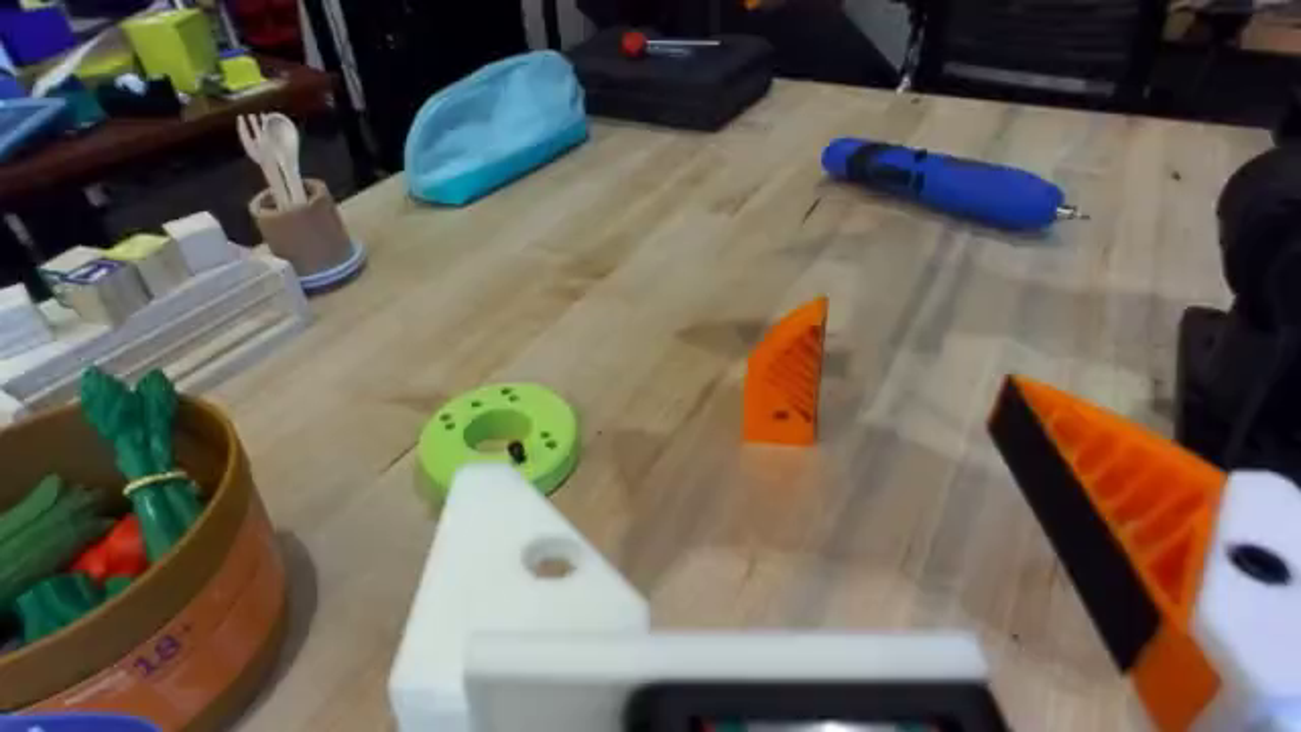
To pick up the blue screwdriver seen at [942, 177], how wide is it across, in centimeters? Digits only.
4.3
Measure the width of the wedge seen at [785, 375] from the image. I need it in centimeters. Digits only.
3.8
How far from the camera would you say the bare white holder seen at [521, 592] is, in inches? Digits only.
4.0
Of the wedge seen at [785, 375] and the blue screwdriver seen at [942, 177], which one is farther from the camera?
blue screwdriver
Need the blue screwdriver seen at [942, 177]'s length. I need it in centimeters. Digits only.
20.9
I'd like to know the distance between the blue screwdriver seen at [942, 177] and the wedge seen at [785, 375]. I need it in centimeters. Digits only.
31.4
